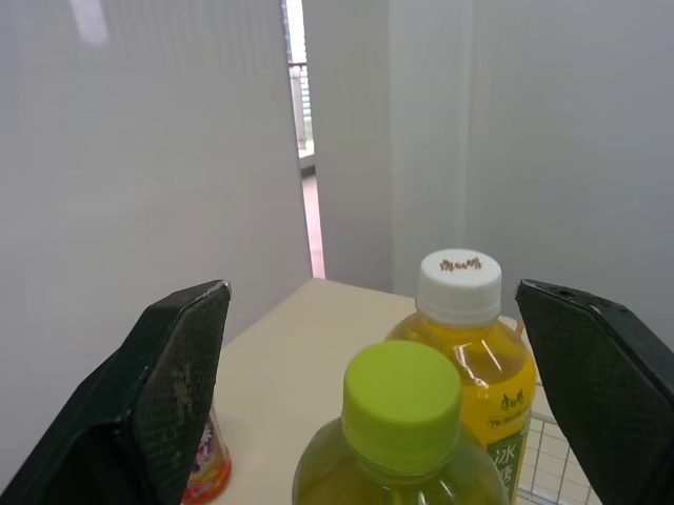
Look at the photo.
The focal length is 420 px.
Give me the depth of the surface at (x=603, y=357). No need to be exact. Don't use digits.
seven centimetres
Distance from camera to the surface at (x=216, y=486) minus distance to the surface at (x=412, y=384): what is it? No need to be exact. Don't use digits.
thirty-one centimetres
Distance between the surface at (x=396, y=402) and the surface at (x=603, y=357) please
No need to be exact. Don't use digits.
four centimetres
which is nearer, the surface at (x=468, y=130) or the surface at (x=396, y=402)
the surface at (x=396, y=402)
